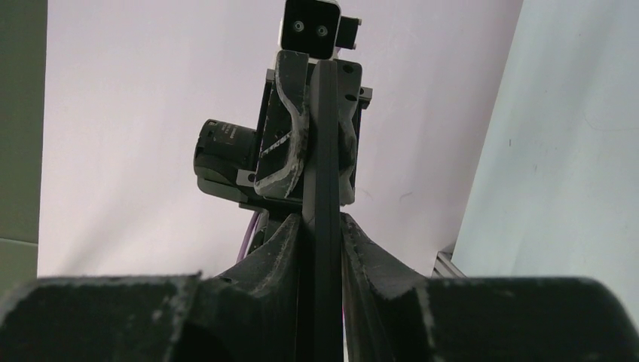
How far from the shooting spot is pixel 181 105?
70.1cm

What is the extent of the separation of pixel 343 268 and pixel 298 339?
0.026m

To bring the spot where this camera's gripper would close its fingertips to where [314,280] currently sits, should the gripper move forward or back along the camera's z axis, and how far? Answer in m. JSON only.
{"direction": "back", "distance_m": 0.048}

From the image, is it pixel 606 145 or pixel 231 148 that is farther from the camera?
pixel 606 145

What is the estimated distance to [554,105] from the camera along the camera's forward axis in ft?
1.642

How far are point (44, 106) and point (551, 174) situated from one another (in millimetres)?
1021

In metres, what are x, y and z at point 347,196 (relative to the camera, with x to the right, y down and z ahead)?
(0.015, 0.008, 0.186)

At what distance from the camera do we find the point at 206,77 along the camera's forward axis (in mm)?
691

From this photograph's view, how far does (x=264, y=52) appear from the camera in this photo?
686 millimetres

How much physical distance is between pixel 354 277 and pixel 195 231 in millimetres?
747

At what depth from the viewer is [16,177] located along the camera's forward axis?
83.2cm

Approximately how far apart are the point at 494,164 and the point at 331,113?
58.8 centimetres

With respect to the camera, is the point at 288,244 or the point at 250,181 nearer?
the point at 288,244

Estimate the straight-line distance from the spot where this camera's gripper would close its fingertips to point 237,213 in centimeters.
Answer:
63.2

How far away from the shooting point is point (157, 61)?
0.682 m

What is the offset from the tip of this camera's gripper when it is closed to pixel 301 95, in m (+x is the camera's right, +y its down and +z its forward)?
(-0.012, -0.070, 0.047)

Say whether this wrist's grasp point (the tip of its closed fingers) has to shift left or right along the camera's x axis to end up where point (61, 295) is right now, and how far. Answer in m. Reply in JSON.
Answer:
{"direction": "left", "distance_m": 0.027}

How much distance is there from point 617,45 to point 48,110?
39.92 inches

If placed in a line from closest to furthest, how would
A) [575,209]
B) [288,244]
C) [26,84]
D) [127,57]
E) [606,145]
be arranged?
[288,244]
[606,145]
[575,209]
[127,57]
[26,84]

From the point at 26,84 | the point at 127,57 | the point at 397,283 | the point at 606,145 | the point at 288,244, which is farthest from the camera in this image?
the point at 26,84

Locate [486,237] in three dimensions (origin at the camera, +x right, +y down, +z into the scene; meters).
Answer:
(0.313, 0.105, 0.613)

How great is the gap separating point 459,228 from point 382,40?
18.54 inches

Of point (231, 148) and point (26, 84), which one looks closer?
point (231, 148)

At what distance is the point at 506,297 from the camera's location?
33mm

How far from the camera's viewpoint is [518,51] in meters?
0.618

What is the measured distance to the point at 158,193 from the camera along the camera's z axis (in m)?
0.735

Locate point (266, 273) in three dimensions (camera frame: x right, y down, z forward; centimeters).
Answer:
(-1.4, 2.2, 7.9)
